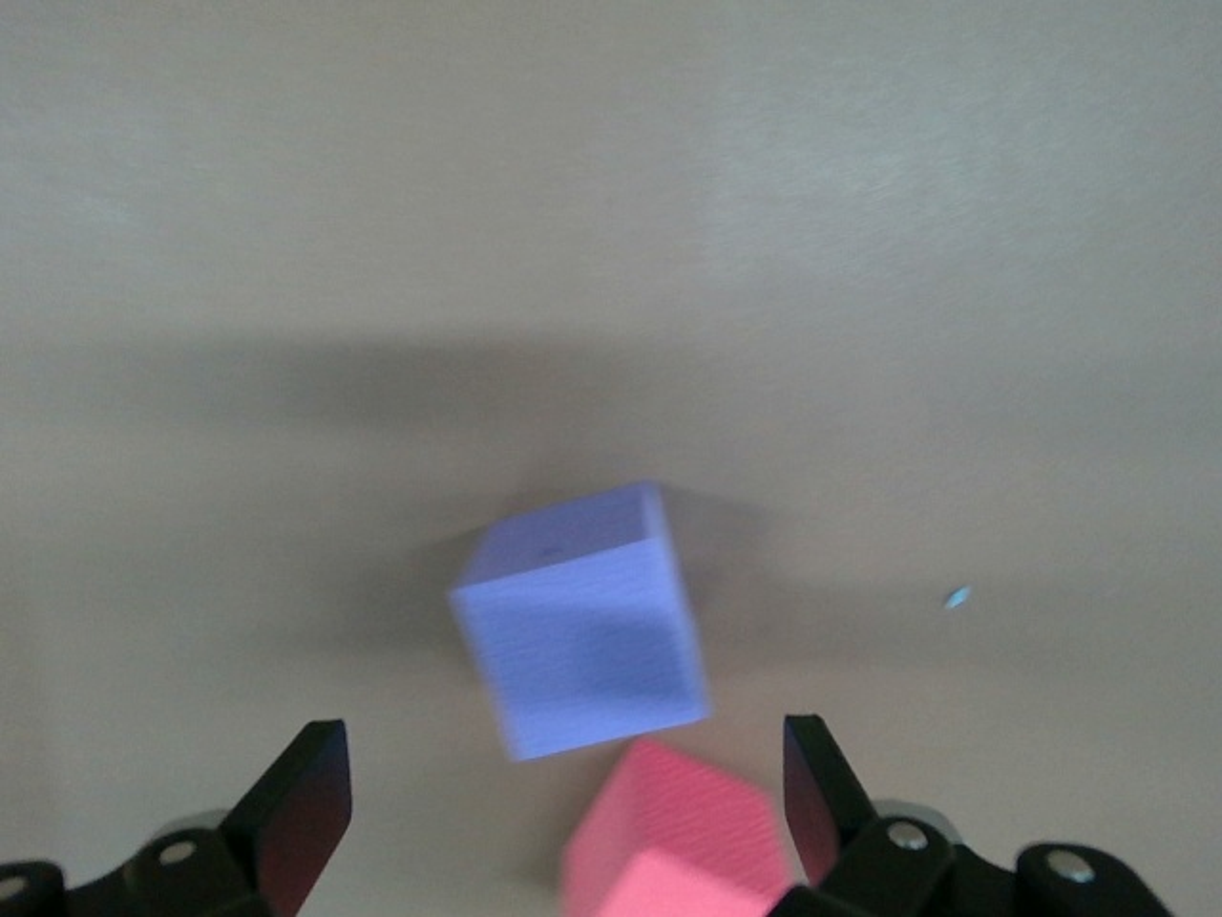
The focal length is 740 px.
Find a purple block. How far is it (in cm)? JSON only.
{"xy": [569, 600], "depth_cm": 20.9}
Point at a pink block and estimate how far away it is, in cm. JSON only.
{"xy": [676, 839], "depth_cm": 24.9}
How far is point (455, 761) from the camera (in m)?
0.292
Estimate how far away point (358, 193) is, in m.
0.241
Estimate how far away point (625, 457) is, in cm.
26.1
